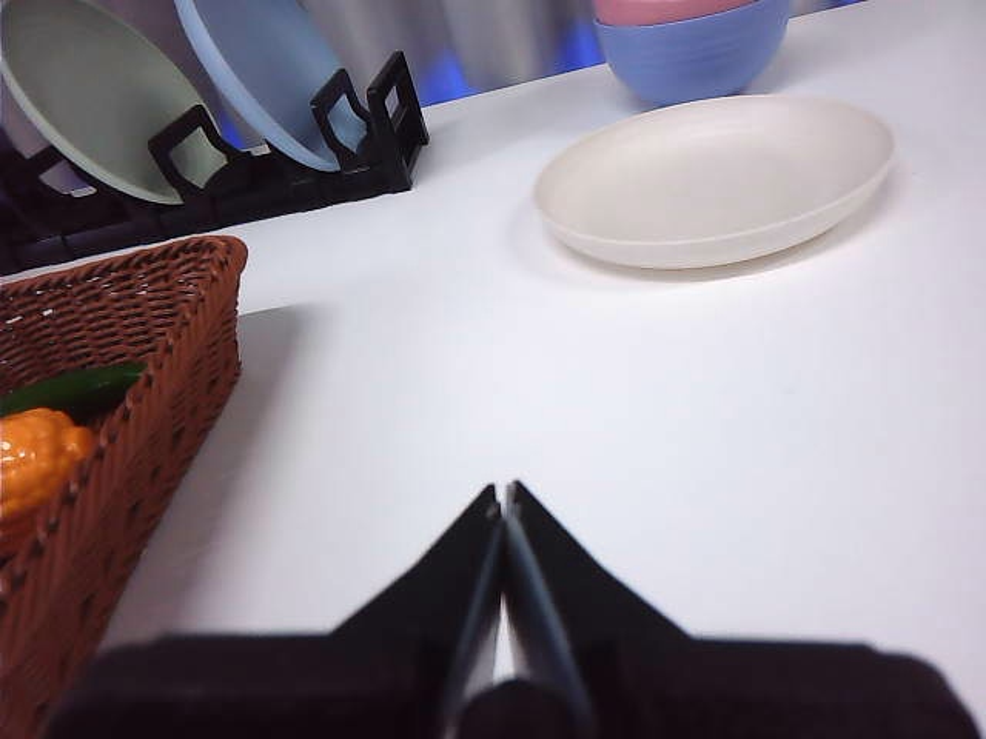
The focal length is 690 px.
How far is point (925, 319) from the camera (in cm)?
29.4
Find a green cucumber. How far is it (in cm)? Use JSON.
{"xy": [76, 387], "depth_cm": 34.1}
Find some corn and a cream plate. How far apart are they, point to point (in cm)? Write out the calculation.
Corn: at (34, 450), depth ~ 26.5 cm
Cream plate: at (717, 176), depth ~ 44.1 cm
Difference across the image ~ 34.8 cm
Depth difference = 44.1 - 26.5 = 17.6 cm
Straight-line distance = sqrt(difference across the image**2 + depth difference**2) = sqrt(34.8**2 + 17.6**2) = 39.0 cm
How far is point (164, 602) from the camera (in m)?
0.268
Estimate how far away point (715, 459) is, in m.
0.261
